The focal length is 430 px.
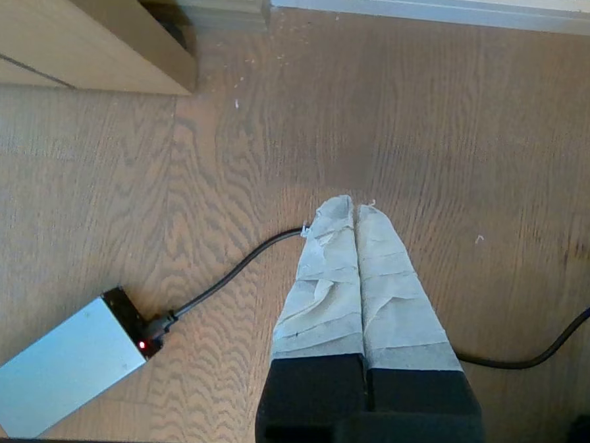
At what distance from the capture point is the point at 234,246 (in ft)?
1.946

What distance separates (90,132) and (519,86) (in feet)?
1.904

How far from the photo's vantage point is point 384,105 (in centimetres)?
56.5

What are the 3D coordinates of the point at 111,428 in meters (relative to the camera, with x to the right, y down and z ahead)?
(-0.269, 0.304, 0.624)

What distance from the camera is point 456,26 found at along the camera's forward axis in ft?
1.807

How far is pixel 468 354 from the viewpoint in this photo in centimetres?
57.4

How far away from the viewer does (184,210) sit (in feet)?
1.956

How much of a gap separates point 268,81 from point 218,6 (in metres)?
0.107

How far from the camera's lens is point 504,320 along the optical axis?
569 mm

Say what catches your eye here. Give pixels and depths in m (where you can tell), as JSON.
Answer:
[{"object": "grey power brick", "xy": [61, 366], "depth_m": 0.564}, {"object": "black cable", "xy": [229, 273]}]

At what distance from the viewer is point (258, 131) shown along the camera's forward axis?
22.90 inches

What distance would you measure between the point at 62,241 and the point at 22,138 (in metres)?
0.153

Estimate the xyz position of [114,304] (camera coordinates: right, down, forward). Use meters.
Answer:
(-0.240, 0.111, 0.572)

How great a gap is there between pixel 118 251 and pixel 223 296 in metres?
0.162

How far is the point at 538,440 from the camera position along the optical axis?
574 millimetres
